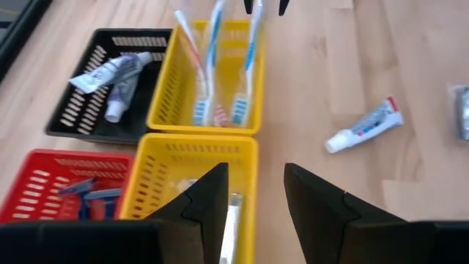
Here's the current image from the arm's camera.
Q: On which side should I place a label so it stays clear of the black basket at (77, 122), right or left?
A: right
Q: If the black basket at (77, 122) is the target, which direction of camera turn would correct the aim, right or left?
A: left
